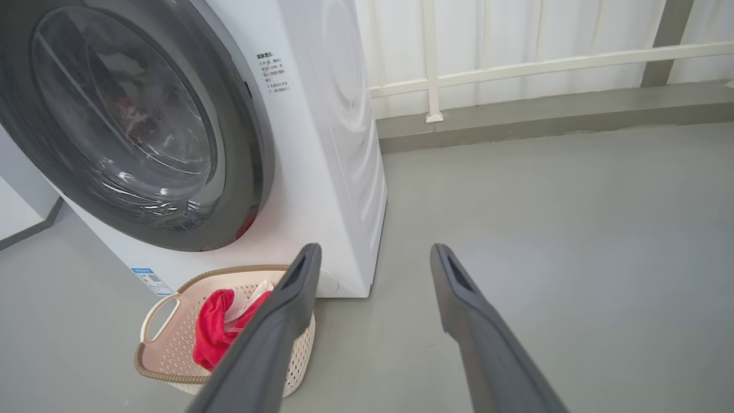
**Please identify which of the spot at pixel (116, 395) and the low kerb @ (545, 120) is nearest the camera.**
That would be the spot at pixel (116, 395).

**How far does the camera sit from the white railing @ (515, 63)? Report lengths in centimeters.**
Somewhere near 119 cm.

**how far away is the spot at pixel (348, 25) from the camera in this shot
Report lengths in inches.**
The depth is 23 in.

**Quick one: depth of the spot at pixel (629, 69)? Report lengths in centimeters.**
About 116 cm.

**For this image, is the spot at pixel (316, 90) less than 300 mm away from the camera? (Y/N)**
N

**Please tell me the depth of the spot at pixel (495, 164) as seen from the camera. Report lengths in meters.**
It's roughly 1.05 m from the lens.

